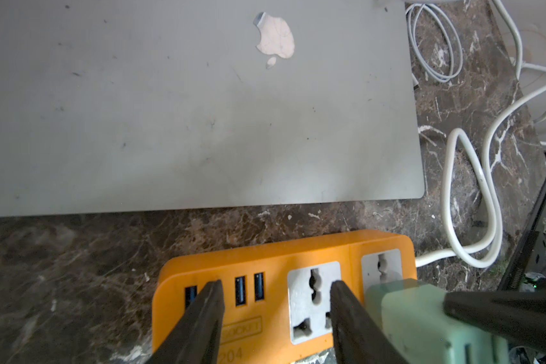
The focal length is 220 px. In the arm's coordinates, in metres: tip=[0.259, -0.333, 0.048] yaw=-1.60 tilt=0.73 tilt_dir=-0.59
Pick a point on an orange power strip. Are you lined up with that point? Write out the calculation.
Orange power strip: at (268, 255)
Where the gripper would land, going straight down: (262, 283)
Gap right in the image ≈ 0.006 m
Gap up in the image ≈ 0.011 m
Image right, in the arm's axes = (cos(yaw), sin(yaw)) = (cos(-1.60), sin(-1.60)) = (-0.029, -1.000)
Image up, in the arm's axes = (-sin(yaw), cos(yaw)) = (1.000, -0.029)
Move = gap right · image right + gap up · image up = 0.006 · (-0.029, -1.000) + 0.011 · (1.000, -0.029) = (0.011, -0.006) m
New position = tip + move = (0.259, -0.333) + (0.011, -0.006) = (0.270, -0.339) m
Length of the move = √(0.011² + (-0.006)²) = 0.013 m
Lined up (within 0.02 m)? 0.013 < 0.02, so yes
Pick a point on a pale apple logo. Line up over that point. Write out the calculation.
Pale apple logo: at (276, 39)
Where the gripper would land, going straight down: (262, 283)
Gap right in the image ≈ 0.018 m
Gap up in the image ≈ 0.142 m
Image right, in the arm's axes = (cos(yaw), sin(yaw)) = (cos(-1.60), sin(-1.60)) = (-0.029, -1.000)
Image up, in the arm's axes = (-sin(yaw), cos(yaw)) = (1.000, -0.029)
Move = gap right · image right + gap up · image up = 0.018 · (-0.029, -1.000) + 0.142 · (1.000, -0.029) = (0.141, -0.022) m
New position = tip + move = (0.259, -0.333) + (0.141, -0.022) = (0.400, -0.355) m
Length of the move = √(0.141² + (-0.022)²) = 0.143 m
Lined up before the move (within 0.02 m)? 0.143 ≥ 0.02, so no
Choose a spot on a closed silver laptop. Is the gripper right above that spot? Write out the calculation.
Closed silver laptop: at (168, 94)
Where the gripper would land, going straight down: (262, 283)
Gap right in the image ≈ -0.047 m
Gap up in the image ≈ 0.091 m
Image right, in the arm's axes = (cos(yaw), sin(yaw)) = (cos(-1.60), sin(-1.60)) = (-0.029, -1.000)
Image up, in the arm's axes = (-sin(yaw), cos(yaw)) = (1.000, -0.029)
Move = gap right · image right + gap up · image up = -0.047 · (-0.029, -1.000) + 0.091 · (1.000, -0.029) = (0.092, 0.044) m
New position = tip + move = (0.259, -0.333) + (0.092, 0.044) = (0.351, -0.289) m
Length of the move = √(0.092² + 0.044²) = 0.102 m
Lined up (within 0.02 m)? 0.102 ≥ 0.02, so no
